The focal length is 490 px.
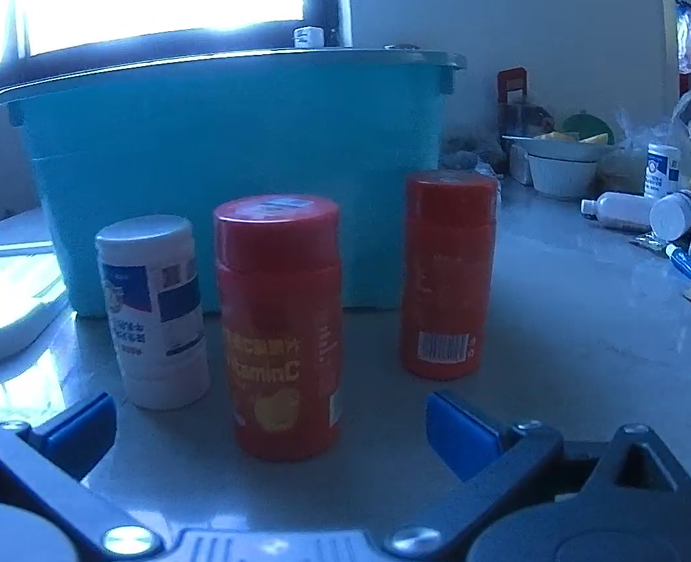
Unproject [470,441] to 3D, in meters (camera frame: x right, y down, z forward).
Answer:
(0.028, 0.035, 0.102)

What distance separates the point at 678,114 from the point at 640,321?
0.482 m

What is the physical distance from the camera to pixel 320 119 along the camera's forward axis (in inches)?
10.94

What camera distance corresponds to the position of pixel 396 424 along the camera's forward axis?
0.228 m

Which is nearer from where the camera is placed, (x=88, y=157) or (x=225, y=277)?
(x=225, y=277)

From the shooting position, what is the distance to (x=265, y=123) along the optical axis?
0.904 feet

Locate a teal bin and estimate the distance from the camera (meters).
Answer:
(231, 178), 0.290 meters

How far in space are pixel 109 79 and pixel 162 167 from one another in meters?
0.064

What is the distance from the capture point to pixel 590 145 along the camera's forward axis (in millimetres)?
608

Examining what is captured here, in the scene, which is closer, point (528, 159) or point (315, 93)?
point (315, 93)

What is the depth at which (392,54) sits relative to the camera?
26.0 centimetres

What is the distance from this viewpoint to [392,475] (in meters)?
0.196

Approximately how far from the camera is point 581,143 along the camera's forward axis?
0.609m

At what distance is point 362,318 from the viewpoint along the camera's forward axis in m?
0.332

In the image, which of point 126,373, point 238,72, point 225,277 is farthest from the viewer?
point 238,72

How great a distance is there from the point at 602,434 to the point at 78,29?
115.3cm

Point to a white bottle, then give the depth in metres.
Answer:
(157, 313), 0.212 metres

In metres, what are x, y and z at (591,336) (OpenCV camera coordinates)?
(0.169, 0.037, 0.304)

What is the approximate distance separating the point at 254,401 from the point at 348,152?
16.5 centimetres
